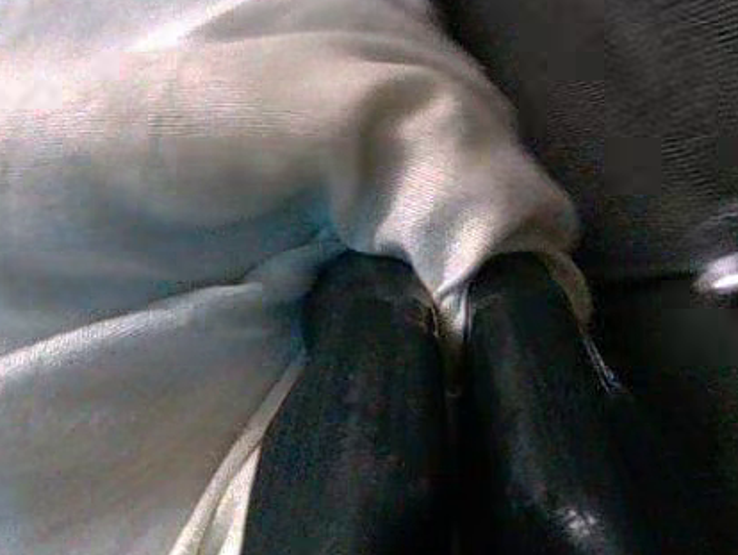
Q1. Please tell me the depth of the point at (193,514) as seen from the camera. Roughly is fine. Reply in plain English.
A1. Measured from the camera, the point at (193,514) is 0.09m away.

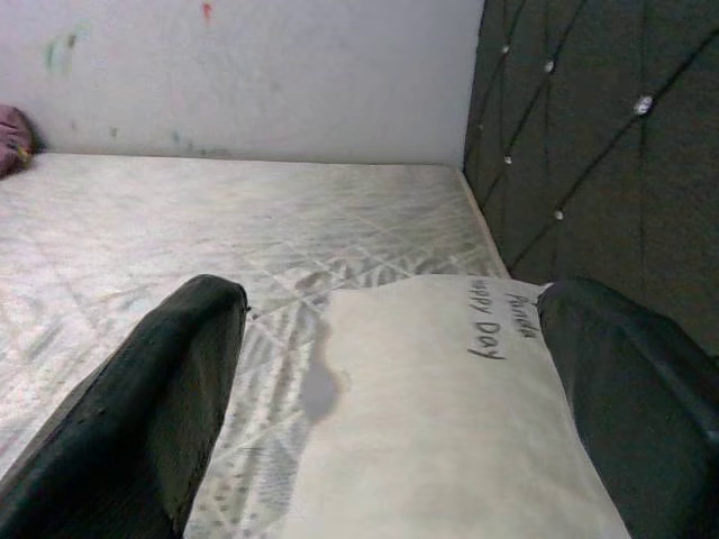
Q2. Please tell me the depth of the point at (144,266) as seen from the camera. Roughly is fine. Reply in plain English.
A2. Measured from the camera, the point at (144,266) is 0.80m away.

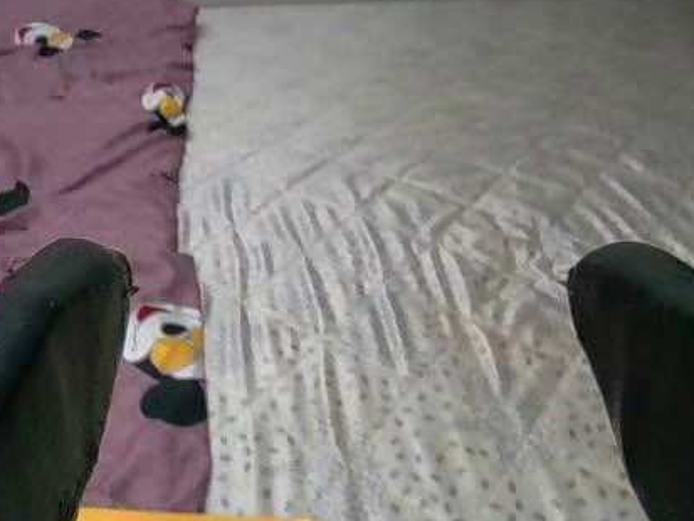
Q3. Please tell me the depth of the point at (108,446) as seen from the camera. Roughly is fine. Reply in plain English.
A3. Measured from the camera, the point at (108,446) is 0.47m away.

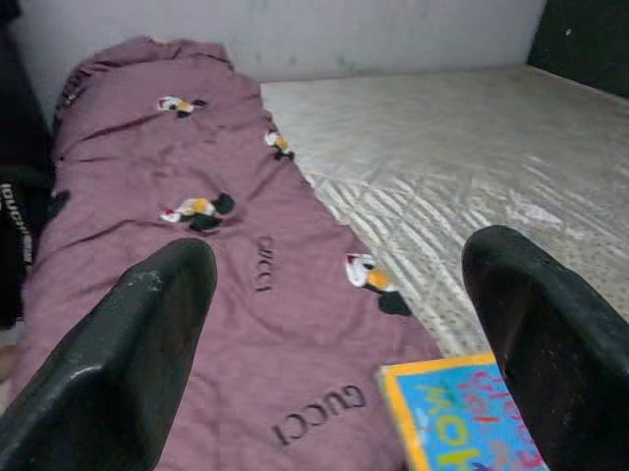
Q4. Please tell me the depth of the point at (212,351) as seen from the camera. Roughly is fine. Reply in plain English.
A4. Measured from the camera, the point at (212,351) is 0.44m away.

